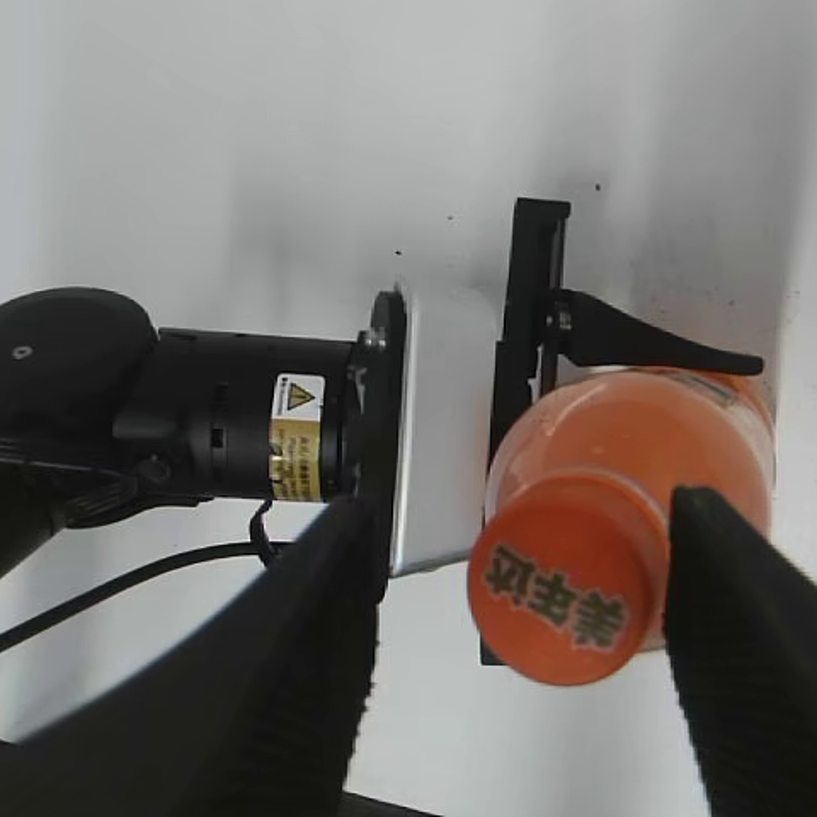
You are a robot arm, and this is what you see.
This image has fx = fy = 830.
need to line up on the cap at (x=567, y=577), how much each way
Use m.
Right: 0.006 m and down: 0.002 m
how far away is the cap at (x=567, y=577) from the camera in this shot
Use m.
0.120 m
